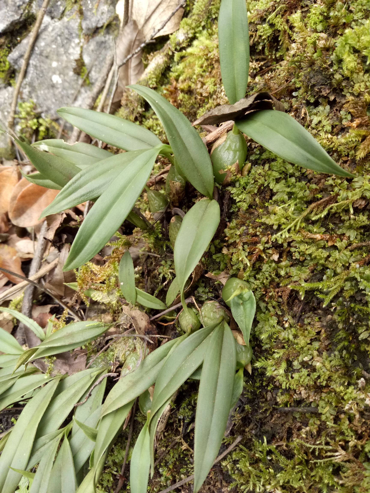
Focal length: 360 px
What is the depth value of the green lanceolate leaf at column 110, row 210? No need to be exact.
214 mm.
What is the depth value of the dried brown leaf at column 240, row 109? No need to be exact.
214 mm.
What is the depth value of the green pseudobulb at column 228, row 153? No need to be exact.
243 mm.
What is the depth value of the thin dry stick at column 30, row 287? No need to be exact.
340 mm.
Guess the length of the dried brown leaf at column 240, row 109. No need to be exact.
54 mm.
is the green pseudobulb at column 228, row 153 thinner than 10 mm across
No.
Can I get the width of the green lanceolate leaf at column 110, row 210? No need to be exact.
19 mm.
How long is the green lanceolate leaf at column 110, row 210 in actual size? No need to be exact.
89 mm.
